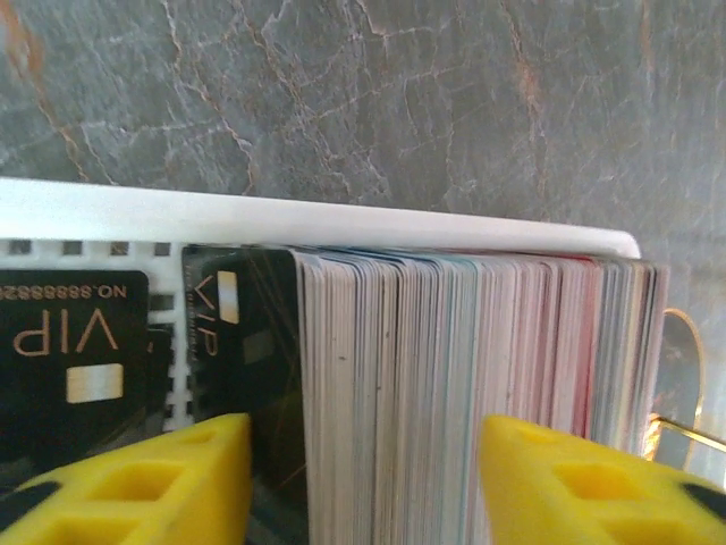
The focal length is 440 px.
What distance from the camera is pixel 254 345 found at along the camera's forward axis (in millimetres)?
87

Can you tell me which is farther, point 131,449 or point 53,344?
point 53,344

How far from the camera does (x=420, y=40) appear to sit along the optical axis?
150mm

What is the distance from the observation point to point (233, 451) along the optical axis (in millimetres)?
78

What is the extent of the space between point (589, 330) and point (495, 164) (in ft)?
0.26

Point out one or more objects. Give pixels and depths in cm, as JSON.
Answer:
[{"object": "black VIP card", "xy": [75, 341], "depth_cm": 10.0}, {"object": "upright cards", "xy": [454, 341], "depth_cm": 9.6}]

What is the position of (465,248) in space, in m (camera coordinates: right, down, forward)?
(0.026, -0.005, 0.116)

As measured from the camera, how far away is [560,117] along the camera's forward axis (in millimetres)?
199

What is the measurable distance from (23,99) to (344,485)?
0.342 ft

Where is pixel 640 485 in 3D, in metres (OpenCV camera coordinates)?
(0.040, 0.032, 0.064)

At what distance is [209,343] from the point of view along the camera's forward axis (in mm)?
104

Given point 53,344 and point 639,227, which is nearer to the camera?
point 53,344

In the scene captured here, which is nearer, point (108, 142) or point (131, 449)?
point (131, 449)

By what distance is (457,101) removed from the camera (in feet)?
0.53

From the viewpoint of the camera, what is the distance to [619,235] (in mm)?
159

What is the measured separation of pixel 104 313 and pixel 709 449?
1.526ft

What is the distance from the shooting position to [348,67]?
13.6 cm

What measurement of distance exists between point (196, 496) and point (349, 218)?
58mm
